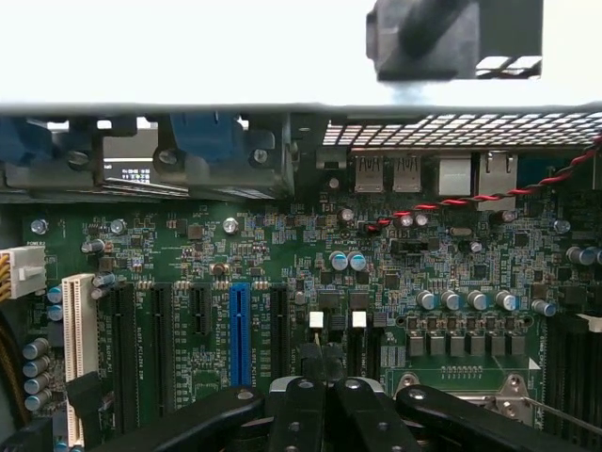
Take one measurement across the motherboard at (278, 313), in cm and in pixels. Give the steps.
Real size ~ 28.2 cm
Opposite edges: (29, 326), (562, 300)
Apparent size = sqrt((562 - 29)**2 + (326 - 300)**2) = 534 px
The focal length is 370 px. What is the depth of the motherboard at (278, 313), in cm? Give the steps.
Depth = focal length * real size / apparent size = 370 * 28.2 / 534 = 19.5 cm
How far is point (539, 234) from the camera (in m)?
0.19
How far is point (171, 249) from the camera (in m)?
0.19
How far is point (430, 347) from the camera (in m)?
0.19
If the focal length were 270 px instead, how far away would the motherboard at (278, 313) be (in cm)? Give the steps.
Depth = focal length * real size / apparent size = 270 * 28.2 / 534 = 14.3 cm
